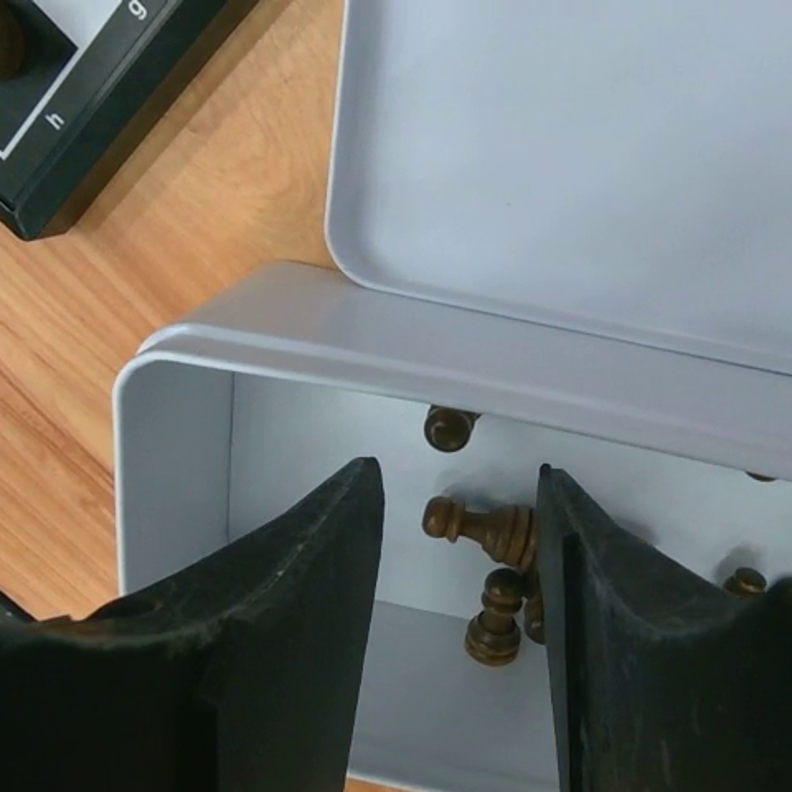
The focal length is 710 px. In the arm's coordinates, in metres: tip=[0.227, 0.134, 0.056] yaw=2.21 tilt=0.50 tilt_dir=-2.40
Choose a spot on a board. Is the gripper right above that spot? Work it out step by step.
Board: at (32, 136)
Where the gripper would land: (468, 425)
Error right in the image ≈ -0.095 m
Error up in the image ≈ 0.070 m
Image right, in the arm's axes = (cos(yaw), sin(yaw)) = (cos(2.21), sin(2.21)) = (-0.597, 0.803)
Image up, in the arm's axes = (-sin(yaw), cos(yaw)) = (-0.803, -0.597)
Move = error right × image right + error up × image up = -0.095 × (-0.597, 0.803) + 0.070 × (-0.803, -0.597) = (0.001, -0.118) m
Goal = tip + move = (0.227, 0.134) + (0.001, -0.118) = (0.228, 0.016) m
Length of the move = √(0.001² + (-0.118)²) = 0.118 m
Lined up (within 0.02 m)? 0.118 ≥ 0.02, so no
